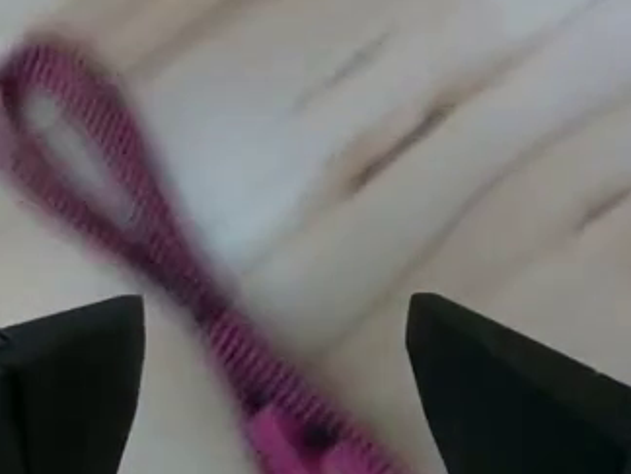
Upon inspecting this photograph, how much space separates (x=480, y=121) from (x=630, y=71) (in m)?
0.033

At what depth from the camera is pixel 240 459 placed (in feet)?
0.464

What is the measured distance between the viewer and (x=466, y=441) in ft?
0.300

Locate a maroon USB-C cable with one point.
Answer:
(154,229)

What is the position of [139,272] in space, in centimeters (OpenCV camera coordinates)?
(-4.0, 0.8, 14.0)

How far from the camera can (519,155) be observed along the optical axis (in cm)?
14.4

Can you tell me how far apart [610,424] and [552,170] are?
0.085 metres

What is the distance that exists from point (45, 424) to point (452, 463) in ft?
0.194

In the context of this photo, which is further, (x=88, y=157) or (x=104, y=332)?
(x=88, y=157)

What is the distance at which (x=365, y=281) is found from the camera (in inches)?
5.62

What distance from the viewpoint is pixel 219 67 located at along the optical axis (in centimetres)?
14.3

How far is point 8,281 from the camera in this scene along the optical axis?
0.462ft

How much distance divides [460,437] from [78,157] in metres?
0.101

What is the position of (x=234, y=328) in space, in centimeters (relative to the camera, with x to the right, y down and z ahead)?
(-1.8, 2.0, 13.8)

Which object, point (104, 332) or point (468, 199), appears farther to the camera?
point (468, 199)

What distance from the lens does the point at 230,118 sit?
0.143 meters

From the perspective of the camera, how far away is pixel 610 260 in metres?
0.144
